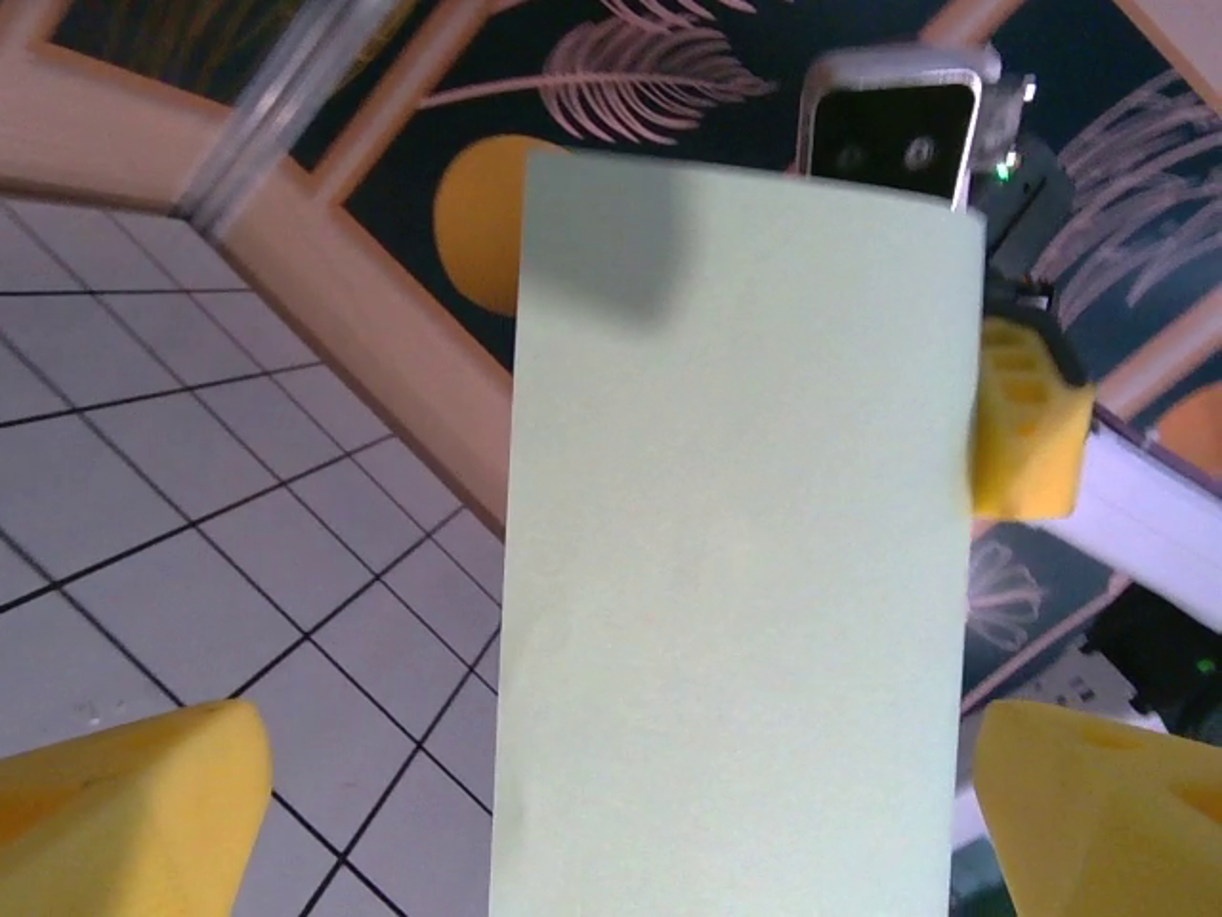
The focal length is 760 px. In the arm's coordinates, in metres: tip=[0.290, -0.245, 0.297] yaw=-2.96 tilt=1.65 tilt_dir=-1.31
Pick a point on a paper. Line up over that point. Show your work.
Paper: at (745, 377)
Going straight down, the gripper lands: below the image
Offset right in the image ≈ -0.007 m
Offset up in the image ≈ 0.051 m
Image right, in the arm's axes = (cos(yaw), sin(yaw)) = (cos(-2.96), sin(-2.96)) = (-0.984, -0.181)
Image up, in the arm's axes = (-sin(yaw), cos(yaw)) = (0.181, -0.984)
Move = offset right × image right + offset up × image up = -0.007 × (-0.984, -0.181) + 0.051 × (0.181, -0.984) = (0.016, -0.049) m
Goal = tip + move = (0.290, -0.245) + (0.016, -0.049) = (0.306, -0.294) m
Distance to move = √(0.016² + (-0.049)²) = 0.052 m
Already lined up (within 0.02 m)? 0.052 ≥ 0.02, so no
